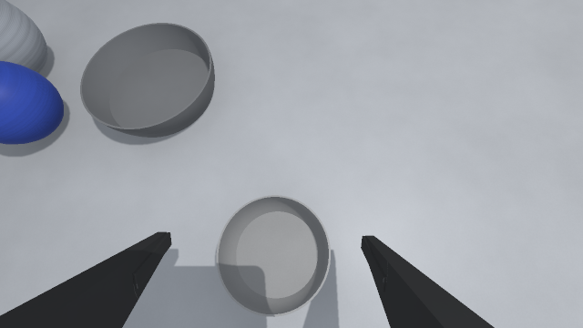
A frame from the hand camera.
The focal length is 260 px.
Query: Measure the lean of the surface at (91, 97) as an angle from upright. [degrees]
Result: 9 degrees
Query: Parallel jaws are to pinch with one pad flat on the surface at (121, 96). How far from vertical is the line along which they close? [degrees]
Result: 0 degrees
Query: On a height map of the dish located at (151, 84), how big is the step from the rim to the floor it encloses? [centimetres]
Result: 2.1 centimeters
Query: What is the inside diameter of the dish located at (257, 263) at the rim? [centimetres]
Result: 6.1 centimeters
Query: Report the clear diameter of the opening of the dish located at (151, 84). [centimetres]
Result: 9.5 centimeters
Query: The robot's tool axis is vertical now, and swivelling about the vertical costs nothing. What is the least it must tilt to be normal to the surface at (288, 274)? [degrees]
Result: 0 degrees
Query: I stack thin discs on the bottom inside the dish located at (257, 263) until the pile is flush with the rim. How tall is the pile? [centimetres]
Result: 1.9 centimeters
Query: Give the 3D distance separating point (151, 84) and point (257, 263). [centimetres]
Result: 16.7 centimeters
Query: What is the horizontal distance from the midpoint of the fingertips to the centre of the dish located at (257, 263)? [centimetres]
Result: 0.4 centimeters
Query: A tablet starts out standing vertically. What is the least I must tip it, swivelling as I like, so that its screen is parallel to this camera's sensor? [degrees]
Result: 69 degrees
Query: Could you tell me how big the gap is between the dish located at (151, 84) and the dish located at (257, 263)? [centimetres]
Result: 7.9 centimeters
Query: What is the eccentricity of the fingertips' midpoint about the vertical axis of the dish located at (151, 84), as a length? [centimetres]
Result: 15.6 centimeters
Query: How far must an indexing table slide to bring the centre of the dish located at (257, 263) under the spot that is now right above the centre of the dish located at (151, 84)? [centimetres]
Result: 15.9 centimeters
